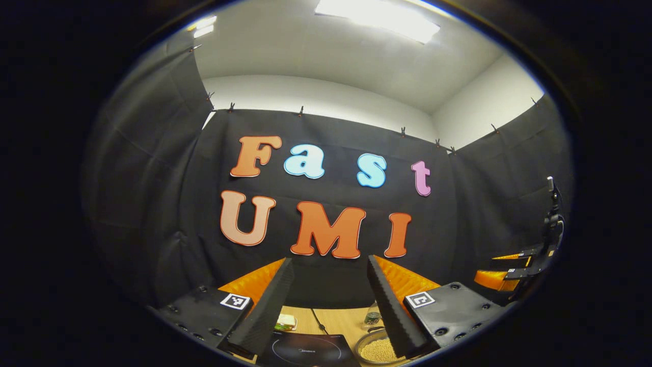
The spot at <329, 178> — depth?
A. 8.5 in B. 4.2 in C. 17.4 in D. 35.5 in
D

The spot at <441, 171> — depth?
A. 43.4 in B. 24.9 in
A

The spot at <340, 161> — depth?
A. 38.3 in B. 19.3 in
A

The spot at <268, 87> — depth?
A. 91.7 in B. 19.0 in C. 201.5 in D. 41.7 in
A

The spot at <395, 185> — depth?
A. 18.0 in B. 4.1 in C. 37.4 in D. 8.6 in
C

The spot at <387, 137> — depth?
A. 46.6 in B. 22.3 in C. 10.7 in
A

